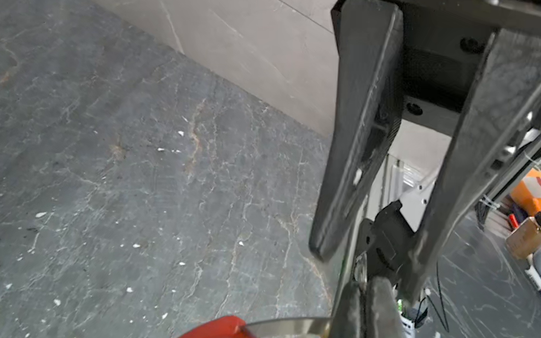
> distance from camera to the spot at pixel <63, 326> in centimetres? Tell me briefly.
Roughly 45.4 centimetres.
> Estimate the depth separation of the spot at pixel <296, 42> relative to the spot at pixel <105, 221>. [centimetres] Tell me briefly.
22.5 centimetres behind.
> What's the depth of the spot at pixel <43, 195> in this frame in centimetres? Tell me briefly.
I'd say 53.0 centimetres.
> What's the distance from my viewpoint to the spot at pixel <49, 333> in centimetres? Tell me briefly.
The depth is 44.8 centimetres.
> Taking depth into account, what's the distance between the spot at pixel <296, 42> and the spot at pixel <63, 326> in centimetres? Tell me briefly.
Around 54.5 centimetres.
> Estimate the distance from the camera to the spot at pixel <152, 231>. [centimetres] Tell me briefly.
Roughly 54.2 centimetres from the viewpoint.
